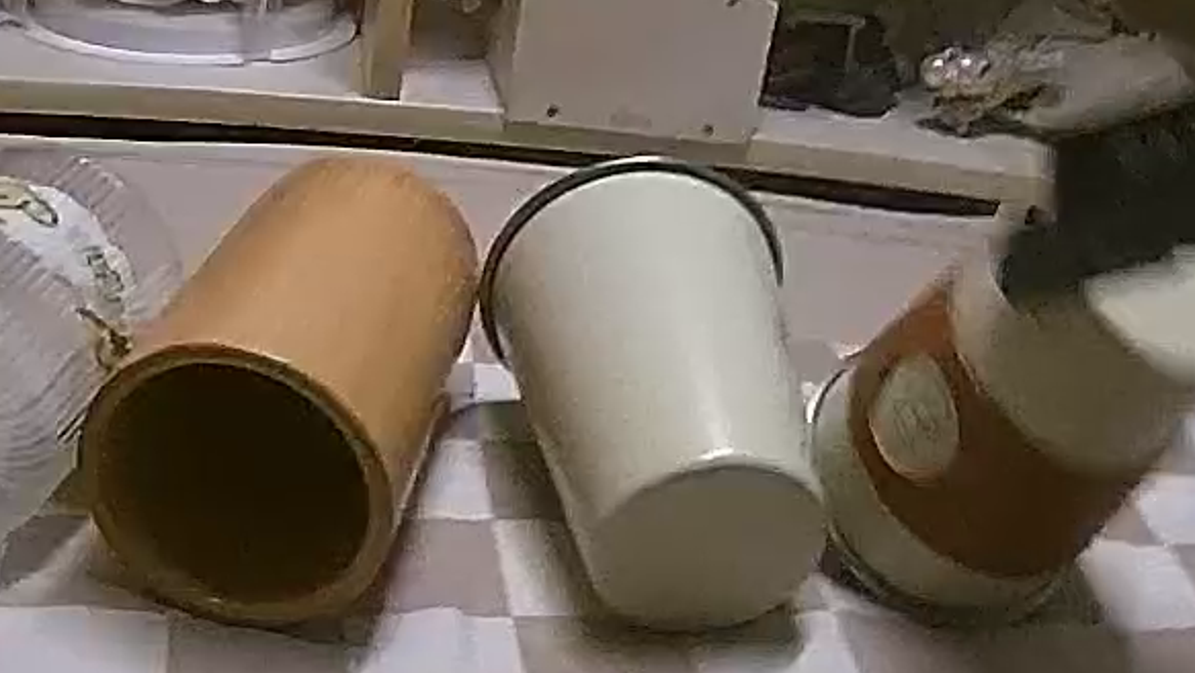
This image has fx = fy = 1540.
Someone behind the camera is looking at the white cup at x=632, y=298. Which way should they turn their head to see the tan cylindrical cup at x=257, y=446, left or right?
left

Pick the item nearer the photo's left edge: the white cup at x=632, y=298 or the tan cylindrical cup at x=257, y=446?
the tan cylindrical cup

